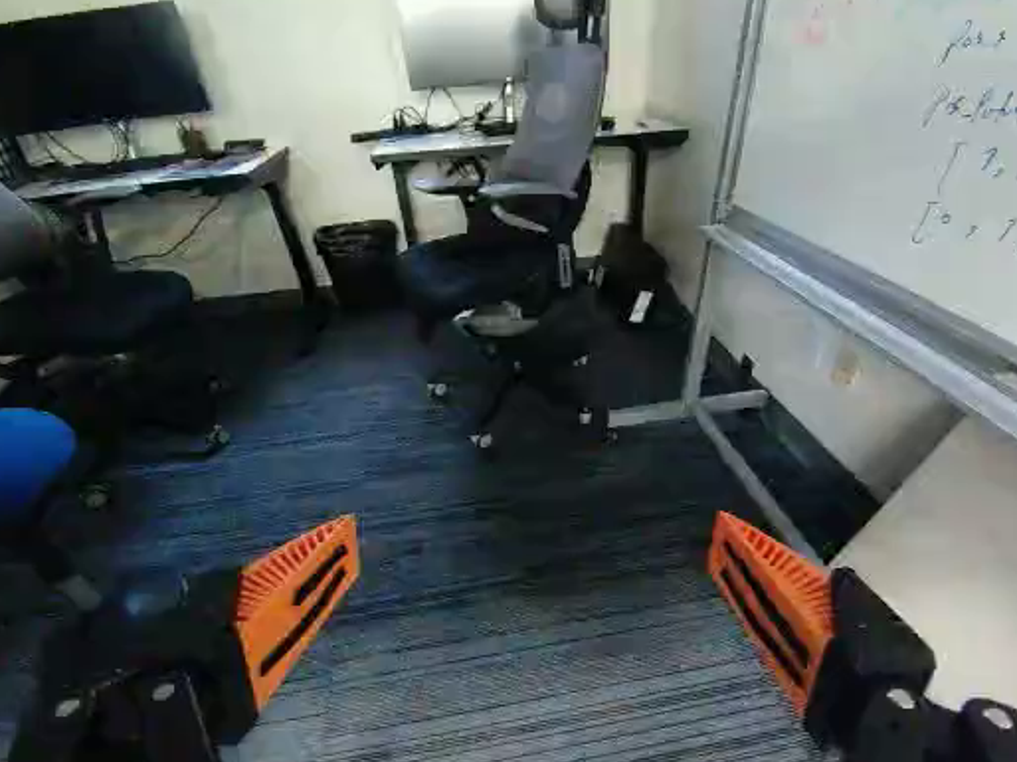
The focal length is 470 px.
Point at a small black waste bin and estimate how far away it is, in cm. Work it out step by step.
Position in the image: (359, 250)
Opposite edges: (355, 223), (360, 310)
Size in the image = √((360 - 355)² + (310 - 223)²) = 87 px
Real size ≈ 40.8 cm
Depth = focal length × real size / size in the image = 470 × 40.8 / 87 = 220.4 cm
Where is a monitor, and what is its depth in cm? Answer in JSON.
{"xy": [92, 68], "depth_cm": 170.3}
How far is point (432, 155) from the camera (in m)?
1.775
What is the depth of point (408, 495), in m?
1.411
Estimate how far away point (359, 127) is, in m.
2.081
